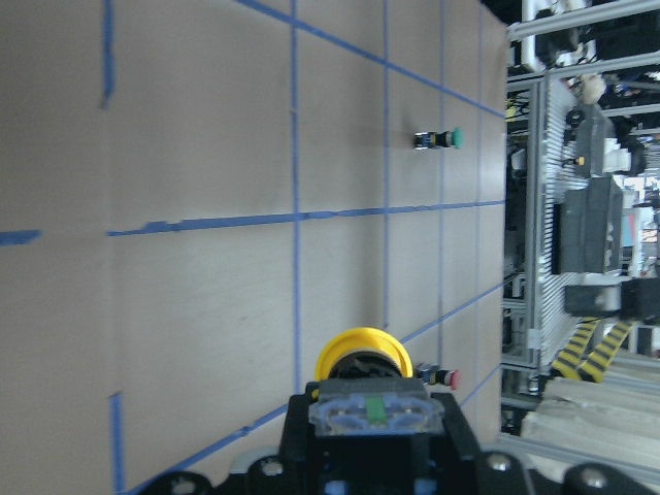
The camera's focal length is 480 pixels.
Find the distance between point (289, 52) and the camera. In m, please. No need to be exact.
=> 0.58 m
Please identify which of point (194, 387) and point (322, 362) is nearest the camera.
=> Point (322, 362)
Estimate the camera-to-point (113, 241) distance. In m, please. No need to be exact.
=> 0.41 m
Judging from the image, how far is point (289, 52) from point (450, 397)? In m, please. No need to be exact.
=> 0.53 m
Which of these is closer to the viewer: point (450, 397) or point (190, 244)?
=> Point (450, 397)
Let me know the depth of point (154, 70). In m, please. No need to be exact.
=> 0.43 m
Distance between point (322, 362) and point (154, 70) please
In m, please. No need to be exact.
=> 0.36 m
